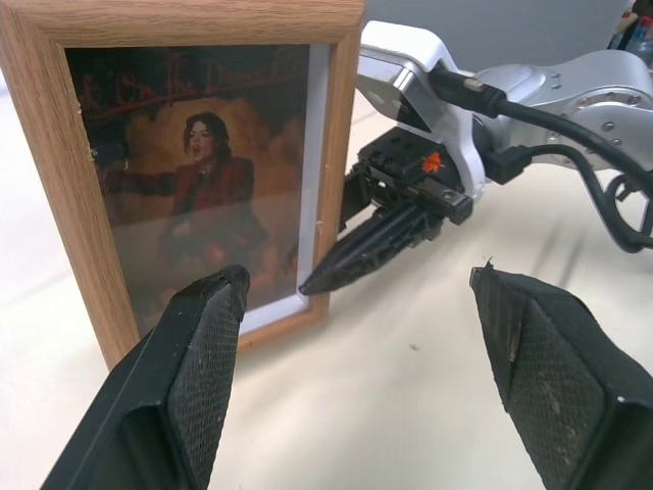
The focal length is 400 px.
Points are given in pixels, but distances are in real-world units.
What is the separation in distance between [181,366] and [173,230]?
10.0 centimetres

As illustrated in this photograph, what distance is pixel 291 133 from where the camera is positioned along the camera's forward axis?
16.1cm

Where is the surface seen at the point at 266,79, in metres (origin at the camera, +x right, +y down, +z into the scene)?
(-0.021, -0.060, 0.142)

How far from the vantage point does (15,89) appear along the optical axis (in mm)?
99

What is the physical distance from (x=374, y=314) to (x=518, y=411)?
0.16 metres

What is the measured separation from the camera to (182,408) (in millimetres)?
62

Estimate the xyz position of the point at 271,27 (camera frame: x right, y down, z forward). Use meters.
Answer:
(-0.017, -0.070, 0.126)

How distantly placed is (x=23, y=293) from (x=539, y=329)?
28.1 centimetres

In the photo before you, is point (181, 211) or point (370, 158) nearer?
point (181, 211)

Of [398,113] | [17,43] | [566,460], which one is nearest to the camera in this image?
[566,460]

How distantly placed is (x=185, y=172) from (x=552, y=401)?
13.0 cm

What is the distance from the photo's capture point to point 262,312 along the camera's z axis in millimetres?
201

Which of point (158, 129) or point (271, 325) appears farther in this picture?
point (271, 325)

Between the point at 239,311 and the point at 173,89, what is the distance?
0.254 ft

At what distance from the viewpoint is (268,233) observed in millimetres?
179

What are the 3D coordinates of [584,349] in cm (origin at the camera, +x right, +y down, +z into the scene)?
(4.1, 1.6, 6.2)

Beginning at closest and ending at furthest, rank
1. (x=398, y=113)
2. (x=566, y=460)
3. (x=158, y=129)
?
1. (x=566, y=460)
2. (x=158, y=129)
3. (x=398, y=113)

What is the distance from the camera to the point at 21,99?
101mm

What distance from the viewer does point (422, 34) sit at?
0.542ft

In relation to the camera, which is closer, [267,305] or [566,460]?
[566,460]

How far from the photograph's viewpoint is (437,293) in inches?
9.87

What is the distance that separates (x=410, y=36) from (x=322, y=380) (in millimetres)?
165

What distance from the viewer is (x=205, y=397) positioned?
0.07 metres
